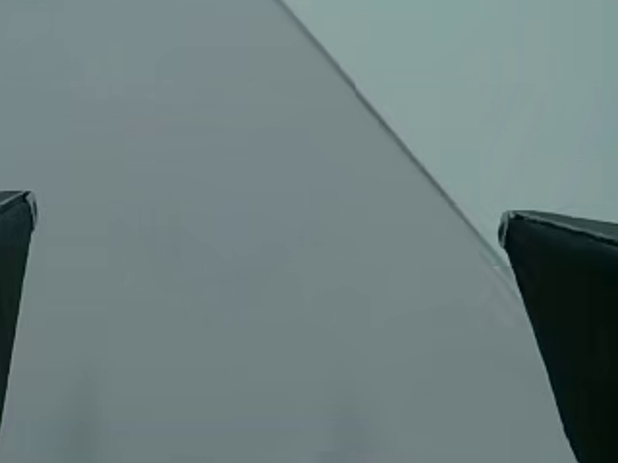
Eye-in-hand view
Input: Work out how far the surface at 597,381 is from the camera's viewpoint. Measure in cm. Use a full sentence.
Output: Looking through the camera, the surface at 597,381 is about 8.5 cm away.
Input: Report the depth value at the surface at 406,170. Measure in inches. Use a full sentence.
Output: Looking through the camera, the surface at 406,170 is about 11.5 in away.
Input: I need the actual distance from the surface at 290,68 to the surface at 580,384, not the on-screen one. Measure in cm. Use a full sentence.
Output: Measured in 3D, the distance from the surface at 290,68 to the surface at 580,384 is 23.5 cm.
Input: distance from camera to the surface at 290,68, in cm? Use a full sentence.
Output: From the lens, the surface at 290,68 is about 30.6 cm away.
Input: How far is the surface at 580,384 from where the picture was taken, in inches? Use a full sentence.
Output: The range from the camera to the surface at 580,384 is 3.5 in.
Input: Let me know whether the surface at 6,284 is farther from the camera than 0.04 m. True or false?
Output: True
